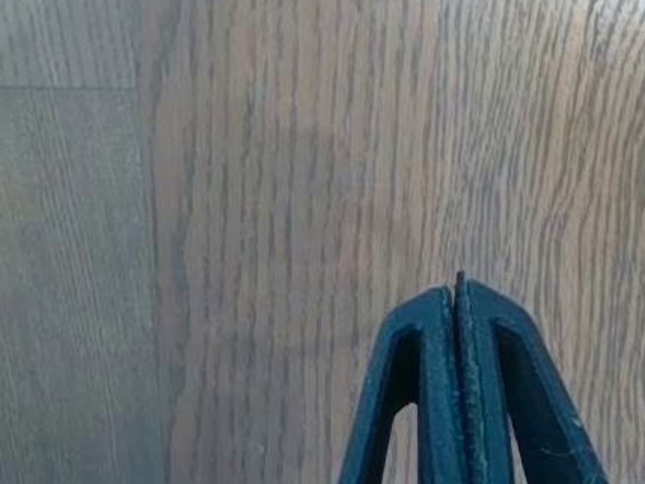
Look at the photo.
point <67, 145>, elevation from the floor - 0.000 metres.
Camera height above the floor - 0.420 metres.
